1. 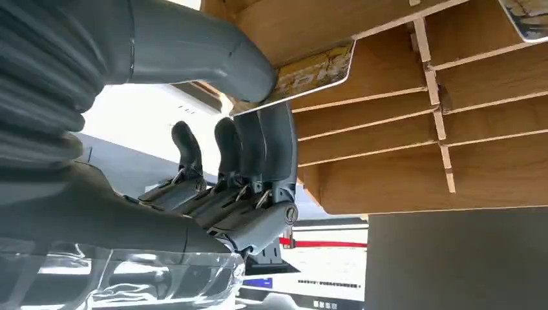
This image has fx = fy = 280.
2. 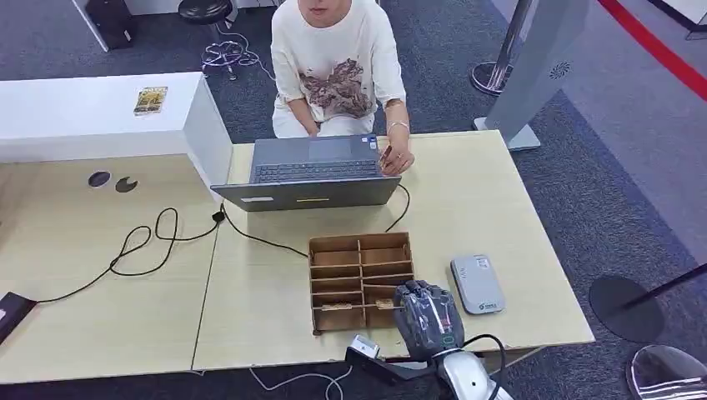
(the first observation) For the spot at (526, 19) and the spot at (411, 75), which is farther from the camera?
Between the spot at (526, 19) and the spot at (411, 75), the one lying at greater depth is the spot at (411, 75).
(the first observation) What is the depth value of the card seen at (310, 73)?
Along the camera's viewing axis, the card seen at (310, 73) is 4.8 in out.
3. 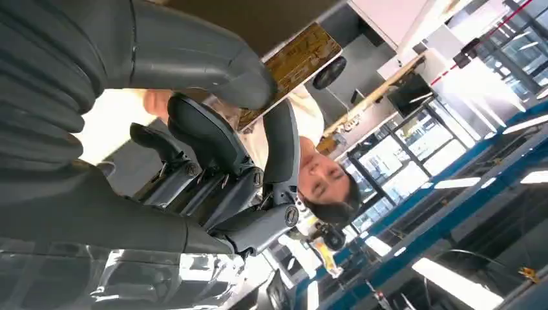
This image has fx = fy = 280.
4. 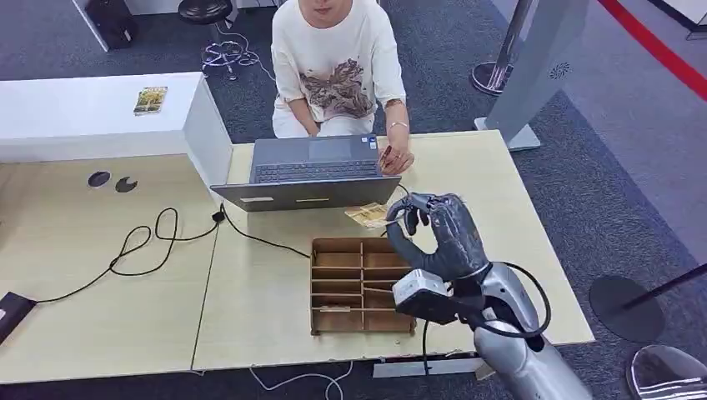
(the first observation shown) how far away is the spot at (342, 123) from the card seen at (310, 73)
The vector from the card seen at (310, 73) to the spot at (342, 123) has a length of 2.1 in.
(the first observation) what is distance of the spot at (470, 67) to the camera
The camera is separated from the spot at (470, 67) by 5.4 in.
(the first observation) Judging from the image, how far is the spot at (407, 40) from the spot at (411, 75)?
The actual distance between the spot at (407, 40) and the spot at (411, 75) is close to 0.9 in.
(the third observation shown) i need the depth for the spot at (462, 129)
The image puts the spot at (462, 129) at a depth of 184.2 in.
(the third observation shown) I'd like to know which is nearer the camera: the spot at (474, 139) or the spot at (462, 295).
Of the spot at (474, 139) and the spot at (462, 295), the lower depth value goes to the spot at (462, 295).
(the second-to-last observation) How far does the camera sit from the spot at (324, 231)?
The spot at (324, 231) appears at a camera distance of 84.8 in.
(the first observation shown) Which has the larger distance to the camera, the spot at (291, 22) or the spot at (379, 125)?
Of the pair the spot at (291, 22) and the spot at (379, 125), the one farther out is the spot at (379, 125).
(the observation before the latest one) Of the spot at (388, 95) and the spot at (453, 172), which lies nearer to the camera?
Of the spot at (388, 95) and the spot at (453, 172), the one in front from the camera's view is the spot at (388, 95).
